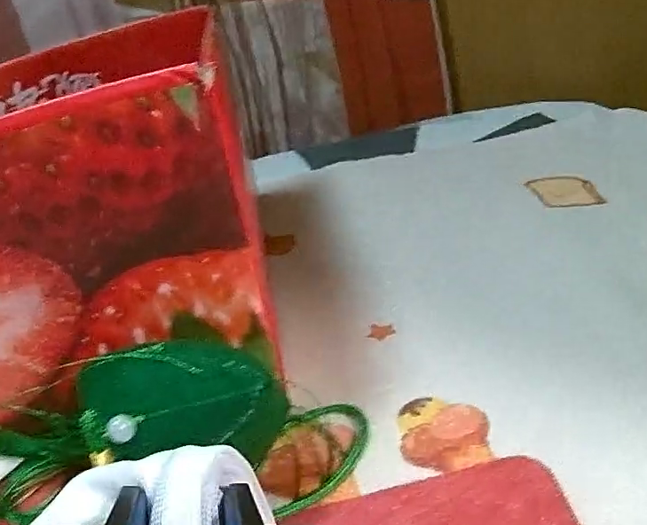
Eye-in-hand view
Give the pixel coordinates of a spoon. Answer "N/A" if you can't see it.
N/A
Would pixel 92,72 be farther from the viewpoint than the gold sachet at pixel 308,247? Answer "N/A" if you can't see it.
N/A
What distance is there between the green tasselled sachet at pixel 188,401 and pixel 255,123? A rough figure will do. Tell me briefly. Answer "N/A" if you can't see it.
Approximately 500 millimetres.
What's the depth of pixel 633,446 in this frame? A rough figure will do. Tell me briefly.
Looks like 202 millimetres.
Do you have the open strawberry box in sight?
Yep.
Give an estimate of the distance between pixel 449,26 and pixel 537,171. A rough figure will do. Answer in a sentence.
It comes to 281 millimetres.
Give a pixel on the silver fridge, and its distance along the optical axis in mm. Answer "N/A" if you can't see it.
N/A
